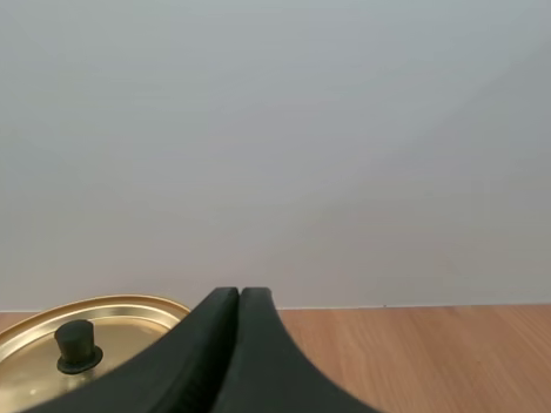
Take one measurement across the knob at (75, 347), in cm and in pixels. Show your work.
Real size ≈ 3.3 cm
Endpoints: (67, 323), (84, 372)
Size in pixels = √((84 - 67)² + (372 - 323)²) = 52 px
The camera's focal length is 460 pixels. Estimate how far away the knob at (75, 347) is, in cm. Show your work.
Depth = focal length · real size / size in pixels = 460 · 3.3 / 52 = 29.2 cm
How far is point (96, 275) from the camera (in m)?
0.498
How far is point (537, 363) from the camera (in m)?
0.419
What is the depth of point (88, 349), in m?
0.292
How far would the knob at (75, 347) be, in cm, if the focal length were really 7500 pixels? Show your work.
Depth = focal length · real size / size in pixels = 7500 · 3.3 / 52 = 476.0 cm
